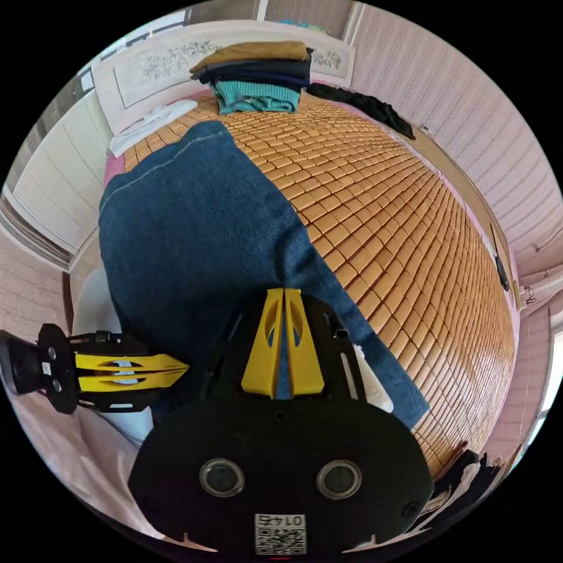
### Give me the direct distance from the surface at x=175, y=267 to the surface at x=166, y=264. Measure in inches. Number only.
0.5

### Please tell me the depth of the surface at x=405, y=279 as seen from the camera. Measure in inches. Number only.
8.8

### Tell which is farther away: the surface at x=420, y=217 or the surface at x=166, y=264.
surface at x=420, y=217

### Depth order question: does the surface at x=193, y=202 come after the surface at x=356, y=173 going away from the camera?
No

